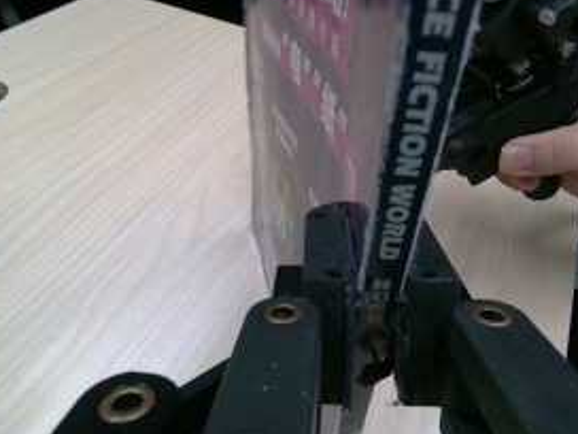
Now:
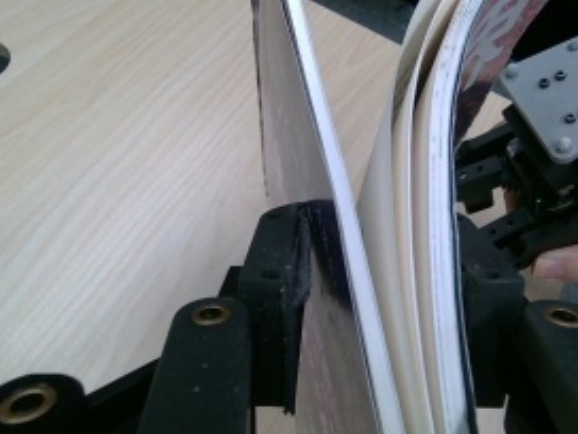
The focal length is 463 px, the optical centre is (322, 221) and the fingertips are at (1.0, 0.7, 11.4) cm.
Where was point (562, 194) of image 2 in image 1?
[520, 73]
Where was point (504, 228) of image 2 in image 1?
[466, 120]
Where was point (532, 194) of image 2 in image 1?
[490, 82]
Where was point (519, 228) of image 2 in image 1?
[482, 114]
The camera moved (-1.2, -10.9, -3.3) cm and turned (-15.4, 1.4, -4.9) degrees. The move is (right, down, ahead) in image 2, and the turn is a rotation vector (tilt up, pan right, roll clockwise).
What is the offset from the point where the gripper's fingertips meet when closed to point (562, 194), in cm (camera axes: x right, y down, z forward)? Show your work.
Same point in image 1: (520, 73)
Lens distortion: small
Without the rotation = (520, 73) rotated by (15.4, -1.4, 4.9) degrees = (550, -58)
Parallax in y = -58 - 194 = -252 px
Pixels from centre = -58 - 221 = -279 px
Depth = (focal length × move down - pixels from centre × move ahead) / parallax = (463 × (-10.9) - (-279) × (-3.3)) / (-252) = (-5046.7 - 920.7) / (-252) = -5967.4 / (-252) = 23.7 cm
Right of the camera = (x - centre x) × depth / focal length = (562 - 322) × 23.7 / 463 = 12.3 cm
Down from the camera = (y - centre y) × depth / focal length = (194 - 221) × 23.7 / 463 = -1.4 cm
From the fingertips = (right, down, depth) - fingertips = (12.3, -1.4, 23.7) - (1.0, 0.7, 11.4) = (11.3, -2.1, 12.3) cm
If I closed now, would that point be between the fingertips? no
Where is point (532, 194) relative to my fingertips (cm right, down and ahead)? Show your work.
Same point in image 1: (490, 82)
Lens distortion: small
Without the rotation = (490, 82) rotated by (15.4, -1.4, 4.9) degrees = (515, -50)
Parallax in y = -50 - 194 = -244 px
Pixels from centre = -50 - 221 = -271 px
Depth = (focal length × move down - pixels from centre × move ahead) / parallax = (463 × (-10.9) - (-271) × (-3.3)) / (-244) = (-5046.7 - 894.3) / (-244) = -5941 / (-244) = 24.3 cm
Right of the camera = (x - centre x) × depth / focal length = (532 - 322) × 24.3 / 463 = 11.0 cm
Down from the camera = (y - centre y) × depth / focal length = (194 - 221) × 24.3 / 463 = -1.4 cm
From the fingertips = (right, down, depth) - fingertips = (11.0, -1.4, 24.3) - (1.0, 0.7, 11.4) = (10.0, -2.1, 12.9) cm
If I closed now, would that point be between the fingertips? no
